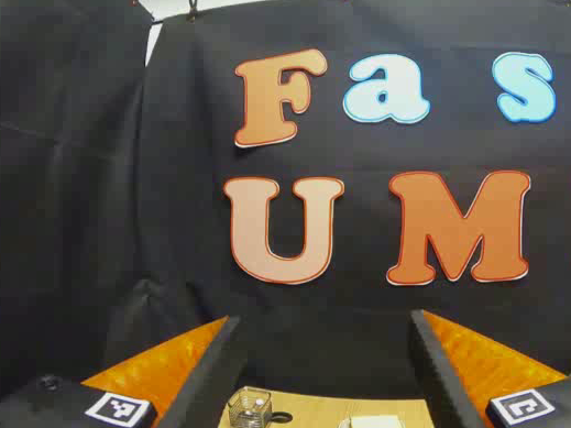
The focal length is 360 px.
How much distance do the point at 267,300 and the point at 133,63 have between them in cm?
93.5

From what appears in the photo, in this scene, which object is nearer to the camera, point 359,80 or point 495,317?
point 495,317

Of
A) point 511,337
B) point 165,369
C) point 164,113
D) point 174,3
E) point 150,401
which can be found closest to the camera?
point 150,401

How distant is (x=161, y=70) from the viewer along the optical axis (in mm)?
1051

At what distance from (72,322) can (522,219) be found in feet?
3.55

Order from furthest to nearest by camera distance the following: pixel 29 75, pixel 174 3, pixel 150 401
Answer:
pixel 174 3 > pixel 29 75 > pixel 150 401

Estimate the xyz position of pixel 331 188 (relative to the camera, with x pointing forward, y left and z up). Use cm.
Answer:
(87.1, -11.5, 7.1)

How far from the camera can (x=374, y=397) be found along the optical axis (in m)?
0.78

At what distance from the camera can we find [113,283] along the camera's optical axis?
825mm

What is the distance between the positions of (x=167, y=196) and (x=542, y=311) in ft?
3.57

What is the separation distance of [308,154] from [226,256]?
0.39m

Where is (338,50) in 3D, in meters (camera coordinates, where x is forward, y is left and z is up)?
(0.923, -0.151, 0.546)

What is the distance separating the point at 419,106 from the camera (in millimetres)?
826

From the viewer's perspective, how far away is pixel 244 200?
3.111ft

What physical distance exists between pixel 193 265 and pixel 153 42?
2.994ft

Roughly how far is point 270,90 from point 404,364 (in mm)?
929

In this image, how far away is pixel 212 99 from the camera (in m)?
1.03

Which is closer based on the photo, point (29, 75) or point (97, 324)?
point (29, 75)

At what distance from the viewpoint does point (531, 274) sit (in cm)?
69.5

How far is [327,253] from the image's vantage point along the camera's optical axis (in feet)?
2.81

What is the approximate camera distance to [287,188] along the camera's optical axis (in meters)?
0.91

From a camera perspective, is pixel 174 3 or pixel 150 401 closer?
pixel 150 401

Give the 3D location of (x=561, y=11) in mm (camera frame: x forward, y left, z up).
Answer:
(695, -910, 717)
